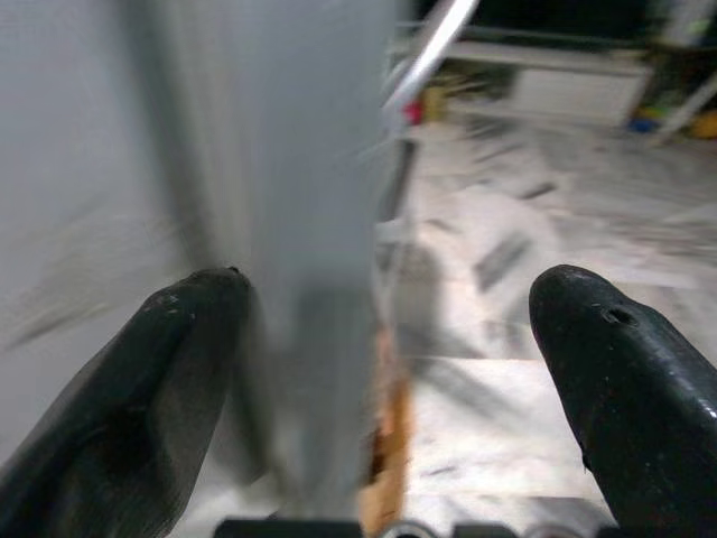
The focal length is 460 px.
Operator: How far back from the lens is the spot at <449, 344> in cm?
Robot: 109.7 cm
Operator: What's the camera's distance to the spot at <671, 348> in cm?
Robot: 6.6 cm
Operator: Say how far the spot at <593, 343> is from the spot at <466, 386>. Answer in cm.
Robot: 98.6 cm
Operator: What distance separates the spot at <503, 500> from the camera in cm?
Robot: 84.4 cm
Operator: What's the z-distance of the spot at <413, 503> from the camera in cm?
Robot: 83.0 cm
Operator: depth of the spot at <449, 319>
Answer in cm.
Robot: 115.8 cm
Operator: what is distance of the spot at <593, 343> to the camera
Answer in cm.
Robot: 7.8 cm
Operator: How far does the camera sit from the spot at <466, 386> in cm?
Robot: 101.3 cm
